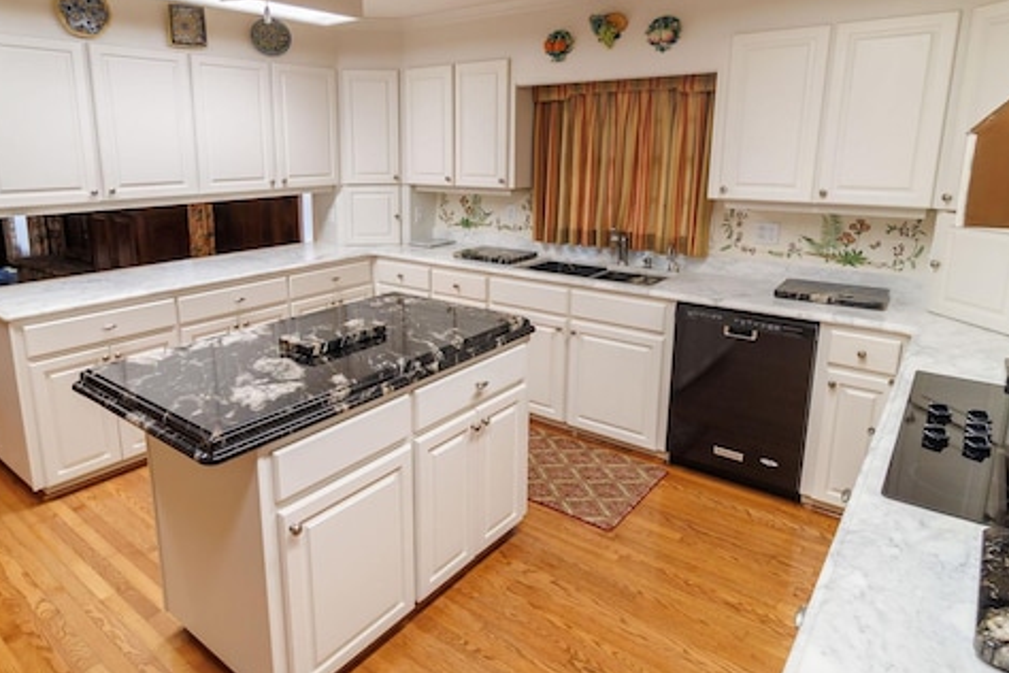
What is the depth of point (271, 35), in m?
3.92
